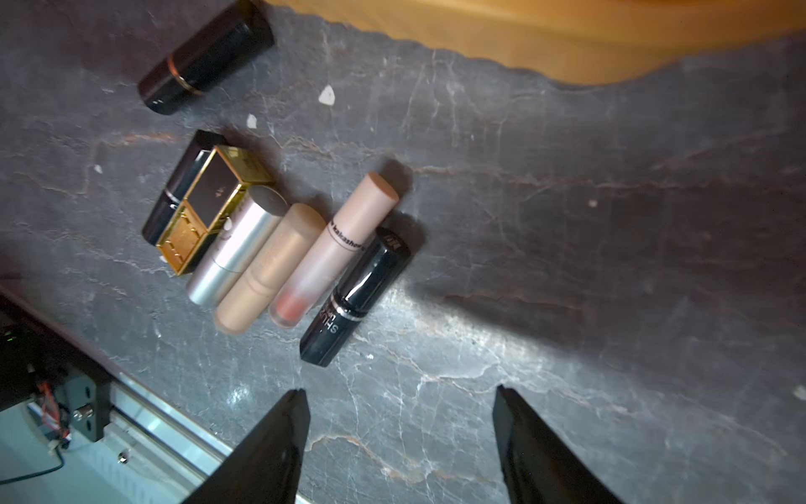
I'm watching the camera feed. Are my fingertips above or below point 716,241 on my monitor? The fingertips appear below point 716,241 in the picture.
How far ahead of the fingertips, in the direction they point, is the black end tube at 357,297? Roughly 4.6 centimetres ahead of the tips.
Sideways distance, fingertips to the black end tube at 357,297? It's 2.0 centimetres left.
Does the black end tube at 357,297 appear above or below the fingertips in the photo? The black end tube at 357,297 appears above the fingertips in the photo.
